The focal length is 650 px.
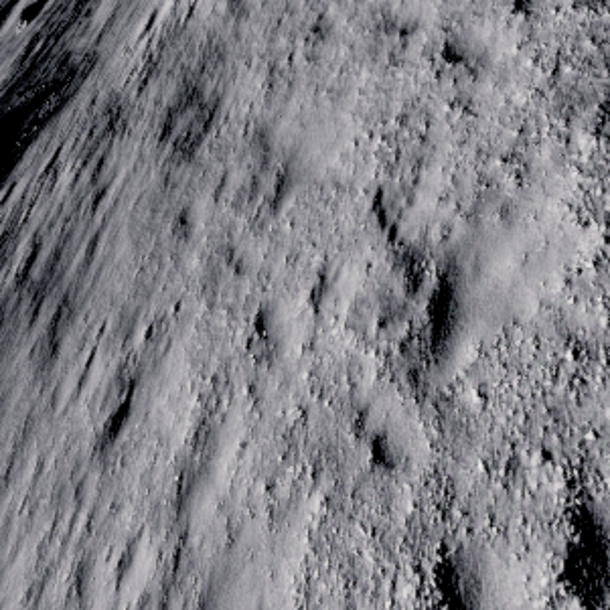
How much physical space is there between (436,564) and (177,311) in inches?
240

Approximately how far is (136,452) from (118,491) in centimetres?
54

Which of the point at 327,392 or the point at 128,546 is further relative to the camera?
the point at 128,546

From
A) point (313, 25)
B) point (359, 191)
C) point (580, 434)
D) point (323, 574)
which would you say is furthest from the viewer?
point (313, 25)

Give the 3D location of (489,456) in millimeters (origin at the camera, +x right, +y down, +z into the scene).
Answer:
(1428, 1142, 5242)

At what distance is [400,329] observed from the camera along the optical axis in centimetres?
650

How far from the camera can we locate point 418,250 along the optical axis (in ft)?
22.2

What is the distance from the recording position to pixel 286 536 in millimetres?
6519

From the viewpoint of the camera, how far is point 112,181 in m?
15.5

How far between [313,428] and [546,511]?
2636mm

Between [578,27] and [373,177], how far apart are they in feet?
9.08

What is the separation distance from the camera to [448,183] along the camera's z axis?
6.81 metres

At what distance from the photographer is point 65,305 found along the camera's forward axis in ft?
45.7

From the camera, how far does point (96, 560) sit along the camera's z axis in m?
8.89

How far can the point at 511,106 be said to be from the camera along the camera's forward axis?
6.56m

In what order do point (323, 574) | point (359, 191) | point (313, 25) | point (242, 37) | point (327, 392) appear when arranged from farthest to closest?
point (242, 37)
point (313, 25)
point (359, 191)
point (327, 392)
point (323, 574)

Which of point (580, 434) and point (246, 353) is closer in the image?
point (580, 434)

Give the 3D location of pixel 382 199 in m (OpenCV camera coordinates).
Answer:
(0.91, -1.27, 7.55)

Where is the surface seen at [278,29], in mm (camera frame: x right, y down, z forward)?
(-518, -5441, 12146)

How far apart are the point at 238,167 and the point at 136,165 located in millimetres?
4916

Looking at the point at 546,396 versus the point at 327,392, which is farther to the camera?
the point at 327,392

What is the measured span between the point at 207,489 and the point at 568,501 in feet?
14.1

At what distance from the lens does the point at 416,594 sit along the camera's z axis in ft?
17.3
